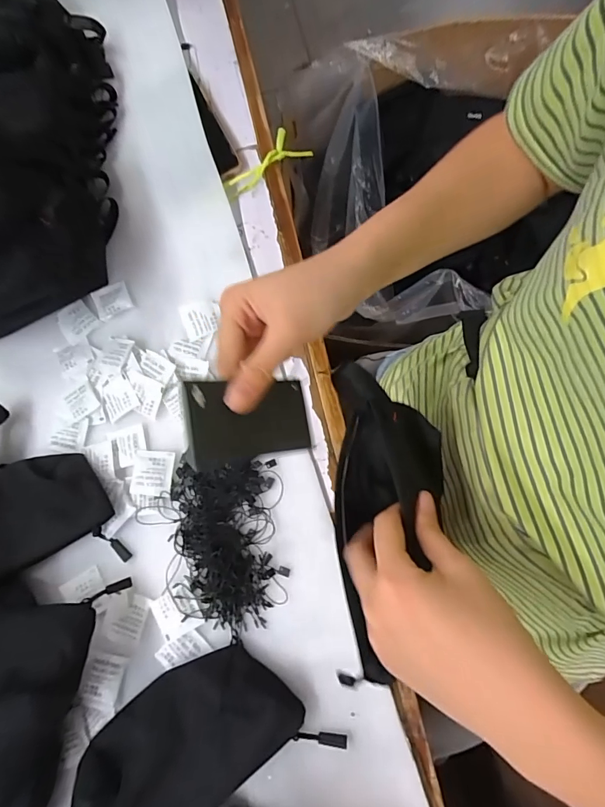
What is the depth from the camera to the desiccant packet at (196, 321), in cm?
43.8
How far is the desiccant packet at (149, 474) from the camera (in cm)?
40.5
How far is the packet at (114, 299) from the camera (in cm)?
45.7
